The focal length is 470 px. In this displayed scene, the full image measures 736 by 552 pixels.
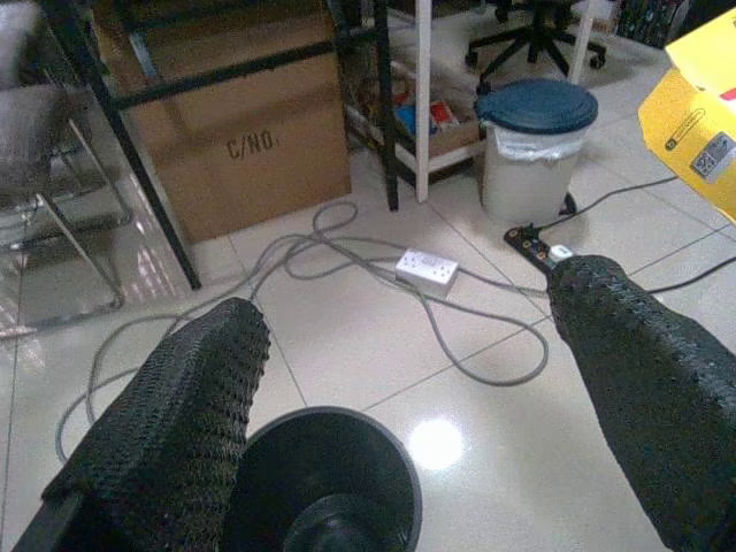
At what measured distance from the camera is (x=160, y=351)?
0.08 m

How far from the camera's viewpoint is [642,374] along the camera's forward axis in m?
0.07

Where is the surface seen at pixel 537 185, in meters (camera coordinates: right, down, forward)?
(0.406, -0.220, 1.145)

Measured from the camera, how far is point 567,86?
1.14 meters

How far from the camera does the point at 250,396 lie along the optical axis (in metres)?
0.09

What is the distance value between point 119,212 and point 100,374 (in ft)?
1.96

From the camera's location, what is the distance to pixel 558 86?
114.2 cm

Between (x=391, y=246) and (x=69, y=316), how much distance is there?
31.71 inches

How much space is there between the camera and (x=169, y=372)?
0.228 feet

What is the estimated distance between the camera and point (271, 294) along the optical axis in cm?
114.7

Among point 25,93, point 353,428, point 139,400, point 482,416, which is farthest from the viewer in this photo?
point 25,93

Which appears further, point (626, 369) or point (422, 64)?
point (422, 64)

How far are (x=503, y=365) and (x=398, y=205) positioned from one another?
0.58 m

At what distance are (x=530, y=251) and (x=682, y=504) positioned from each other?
115.5 cm

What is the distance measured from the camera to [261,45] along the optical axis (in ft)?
3.37

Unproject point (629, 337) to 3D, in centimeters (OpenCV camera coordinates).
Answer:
(4.0, 0.9, 7.2)

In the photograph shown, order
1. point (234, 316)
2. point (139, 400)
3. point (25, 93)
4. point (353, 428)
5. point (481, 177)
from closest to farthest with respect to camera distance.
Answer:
point (139, 400), point (234, 316), point (353, 428), point (25, 93), point (481, 177)

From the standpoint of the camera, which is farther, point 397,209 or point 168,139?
point 397,209

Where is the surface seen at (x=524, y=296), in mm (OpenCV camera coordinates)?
(359, 48, 1096)

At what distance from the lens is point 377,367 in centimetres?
98.9

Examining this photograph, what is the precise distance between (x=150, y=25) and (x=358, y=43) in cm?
42.4

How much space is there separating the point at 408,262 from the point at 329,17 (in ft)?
1.92

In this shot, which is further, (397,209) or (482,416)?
(397,209)
